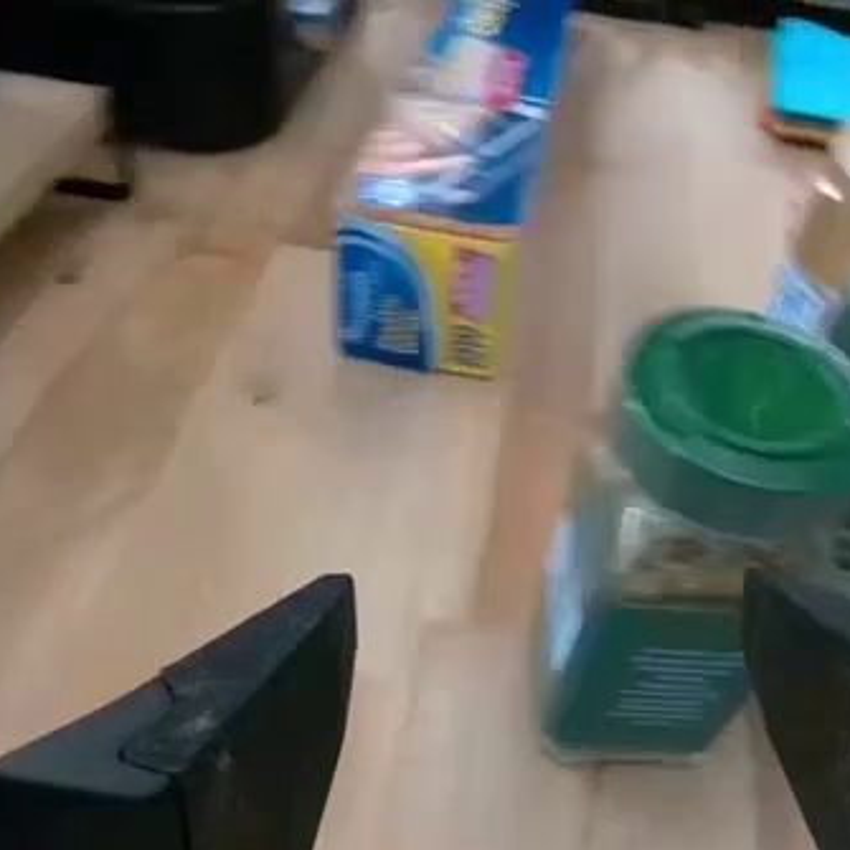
Prompt: What's the lateral misalignment of the green-lidded spice jar seen at 714,531 relative to the jaws? A rough figure will do.
Response: right by 3 cm

Prompt: Give me the depth of the green-lidded spice jar seen at 714,531. A rough figure will do.
Response: 13 cm

